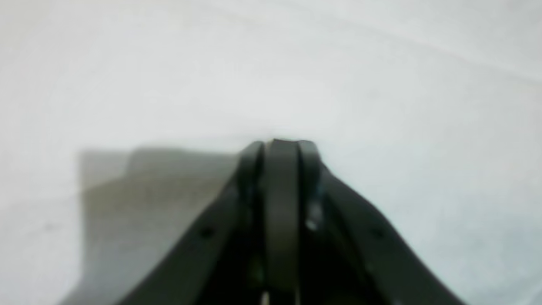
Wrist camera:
Query: What's the camera's distance to the point at [462, 75]?
Result: 13.2 centimetres
Query: i need the depth for the point at [102, 284]
Result: 12.9 centimetres
Query: Depth to the point at [383, 4], please.
Result: 13.2 centimetres
Query: How far is the point at [45, 112] from the point at [383, 4]?
Result: 10.2 centimetres
Query: What's the distance from my viewpoint to the point at [373, 85]?
Result: 13.1 centimetres
Query: How far apart, point to point, are the point at [102, 284] and the point at [8, 41]?
Result: 7.1 centimetres
Query: what depth is the point at [8, 41] at
Result: 12.1 centimetres
